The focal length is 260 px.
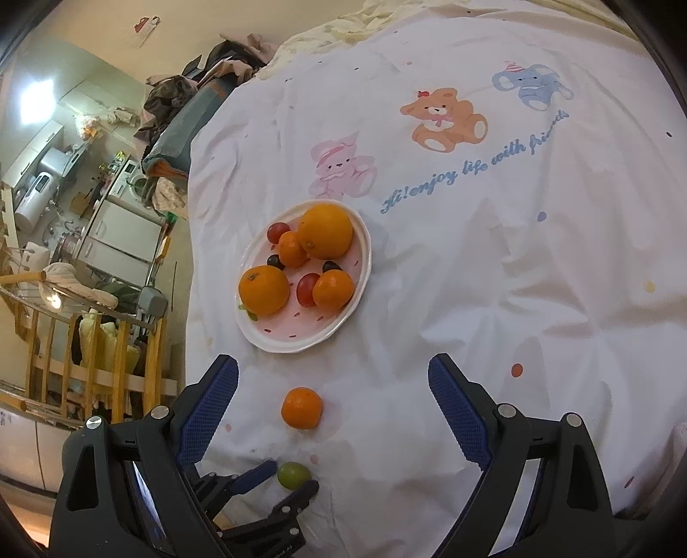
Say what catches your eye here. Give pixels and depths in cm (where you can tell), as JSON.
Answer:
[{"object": "blue elephant", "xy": [530, 86]}, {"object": "sheet bore printed cartoon bears", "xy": [445, 118], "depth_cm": 27.4}, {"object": "lime", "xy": [293, 474], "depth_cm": 20.2}]

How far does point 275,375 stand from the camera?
29.0 centimetres

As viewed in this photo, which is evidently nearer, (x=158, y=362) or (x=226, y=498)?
(x=226, y=498)

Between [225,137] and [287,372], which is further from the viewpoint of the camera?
[225,137]

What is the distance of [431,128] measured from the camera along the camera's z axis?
0.282m

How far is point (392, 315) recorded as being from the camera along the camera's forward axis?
24.0 cm

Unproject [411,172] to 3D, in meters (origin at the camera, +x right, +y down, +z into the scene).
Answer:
(0.091, -0.132, 0.280)

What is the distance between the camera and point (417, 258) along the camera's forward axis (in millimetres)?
240

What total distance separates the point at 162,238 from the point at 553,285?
2.882m

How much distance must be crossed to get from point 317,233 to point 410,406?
19.0 cm

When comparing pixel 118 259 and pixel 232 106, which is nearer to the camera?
pixel 232 106

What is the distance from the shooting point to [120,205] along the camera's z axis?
1913 millimetres

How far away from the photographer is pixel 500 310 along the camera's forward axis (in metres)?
0.189

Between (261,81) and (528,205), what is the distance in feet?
2.719

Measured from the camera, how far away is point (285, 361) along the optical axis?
0.290 m

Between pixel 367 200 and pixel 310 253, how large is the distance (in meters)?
0.096

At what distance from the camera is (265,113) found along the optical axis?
567 mm

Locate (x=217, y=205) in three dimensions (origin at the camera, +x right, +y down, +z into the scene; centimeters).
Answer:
(-22.9, -15.8, 47.2)
